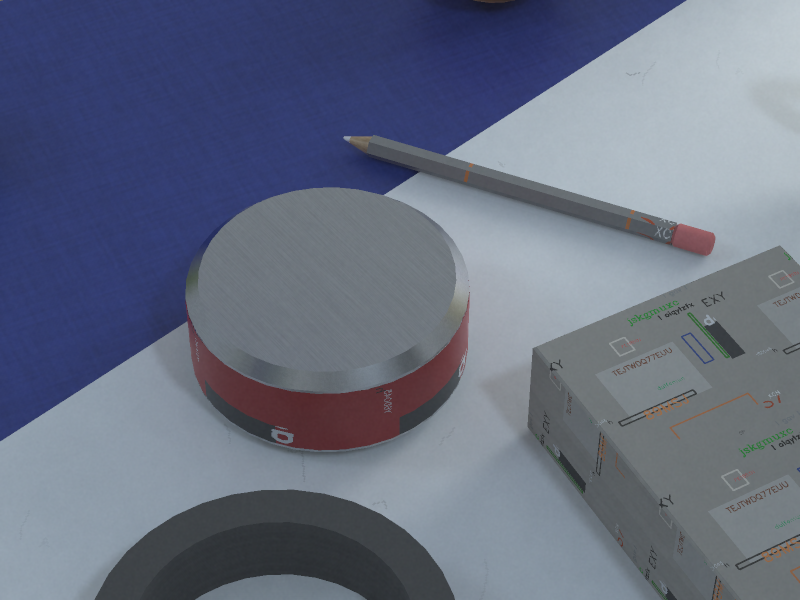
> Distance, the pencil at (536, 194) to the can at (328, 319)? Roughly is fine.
approximately 0.11 m
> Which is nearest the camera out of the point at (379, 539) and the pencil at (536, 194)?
the point at (379, 539)
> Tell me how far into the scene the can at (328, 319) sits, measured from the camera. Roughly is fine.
approximately 0.62 m
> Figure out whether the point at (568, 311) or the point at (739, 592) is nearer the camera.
the point at (739, 592)
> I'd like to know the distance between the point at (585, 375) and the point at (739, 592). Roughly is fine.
approximately 0.08 m
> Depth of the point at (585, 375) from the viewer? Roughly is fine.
approximately 0.60 m
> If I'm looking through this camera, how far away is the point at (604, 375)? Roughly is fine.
approximately 0.60 m
